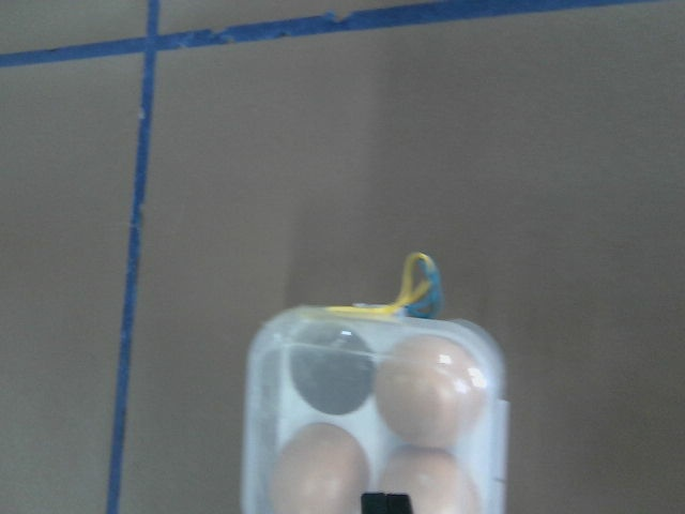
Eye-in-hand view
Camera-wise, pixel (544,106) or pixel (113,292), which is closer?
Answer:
Pixel (544,106)
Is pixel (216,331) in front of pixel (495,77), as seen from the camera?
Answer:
No
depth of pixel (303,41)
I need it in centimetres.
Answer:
About 28.8 centimetres
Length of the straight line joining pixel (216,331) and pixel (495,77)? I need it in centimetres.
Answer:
About 21.5 centimetres
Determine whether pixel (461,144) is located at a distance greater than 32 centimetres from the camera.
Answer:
No
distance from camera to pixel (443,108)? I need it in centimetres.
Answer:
About 25.7 centimetres
